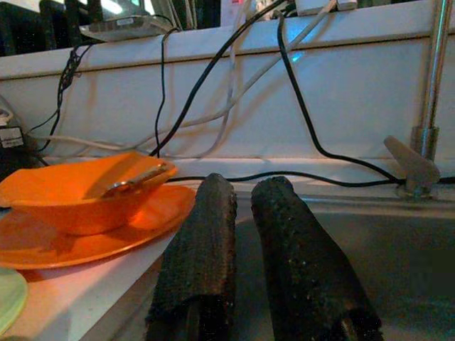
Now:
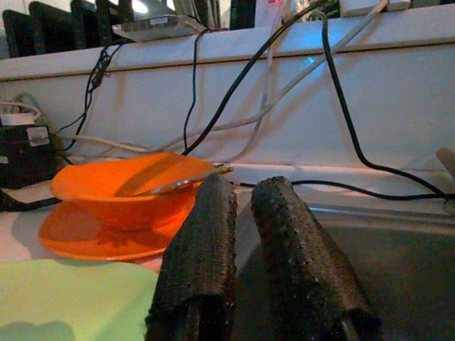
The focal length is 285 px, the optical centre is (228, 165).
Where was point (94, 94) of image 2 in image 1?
[66, 94]
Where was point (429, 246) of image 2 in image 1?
[380, 226]
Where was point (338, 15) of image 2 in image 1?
[296, 15]
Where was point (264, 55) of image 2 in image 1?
[226, 54]
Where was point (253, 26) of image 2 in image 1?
[219, 25]
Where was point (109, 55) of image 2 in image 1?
[79, 56]
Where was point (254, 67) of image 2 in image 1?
[218, 65]
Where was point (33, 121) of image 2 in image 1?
[5, 123]
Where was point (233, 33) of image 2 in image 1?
[198, 32]
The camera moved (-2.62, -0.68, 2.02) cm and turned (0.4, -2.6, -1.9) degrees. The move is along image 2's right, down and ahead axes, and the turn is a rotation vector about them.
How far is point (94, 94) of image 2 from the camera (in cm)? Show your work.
In image 1: (66, 94)
Lens distortion: small
Corrected for the turn = (66, 94) rotated by (-0.4, 2.6, 1.9) degrees = (85, 93)
Shift in x = 85 − 94 = -9 px, too small to triangulate
Depth ≈ 51.4 cm
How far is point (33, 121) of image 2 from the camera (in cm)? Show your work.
In image 1: (5, 123)
Lens distortion: small
Corrected for the turn = (5, 123) rotated by (-0.4, 2.6, 1.9) degrees = (27, 119)
Shift in x = 27 − 33 = -6 px, too small to triangulate
Depth ≈ 51.4 cm
